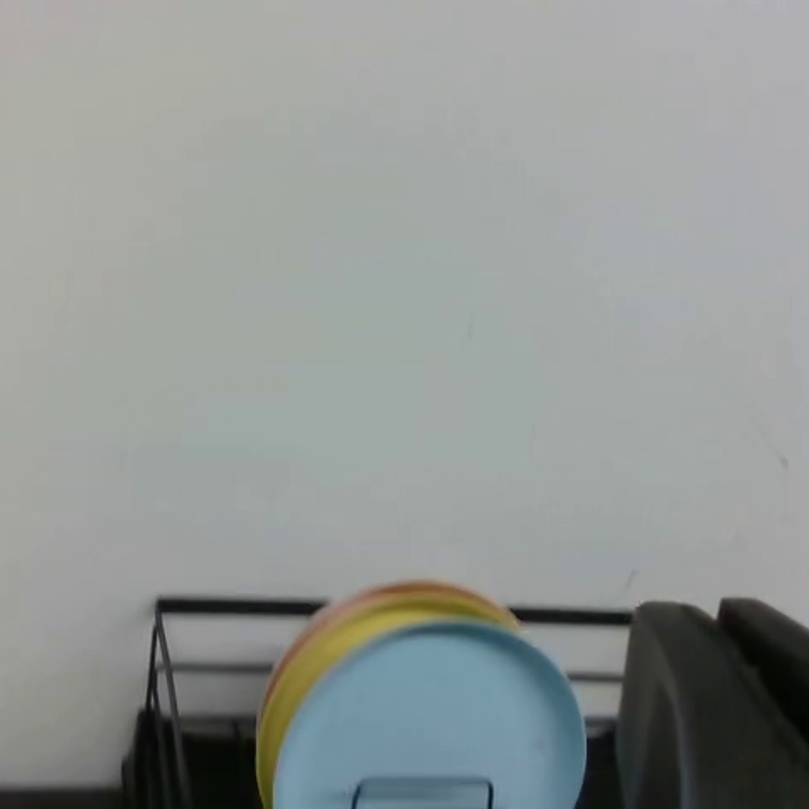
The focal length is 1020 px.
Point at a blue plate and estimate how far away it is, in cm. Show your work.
Position in the image: (445, 708)
Opposite edges: (295, 714), (580, 714)
Apparent span = 580 − 295 = 285 px
Real span ≈ 17.4 cm
Depth = focal length × real span / apparent span = 1020 × 17.4 / 285 = 62.3 cm
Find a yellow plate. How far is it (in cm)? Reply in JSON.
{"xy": [396, 607], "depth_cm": 60.8}
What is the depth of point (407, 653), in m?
0.596
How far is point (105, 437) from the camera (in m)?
0.670
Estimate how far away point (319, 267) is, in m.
0.660
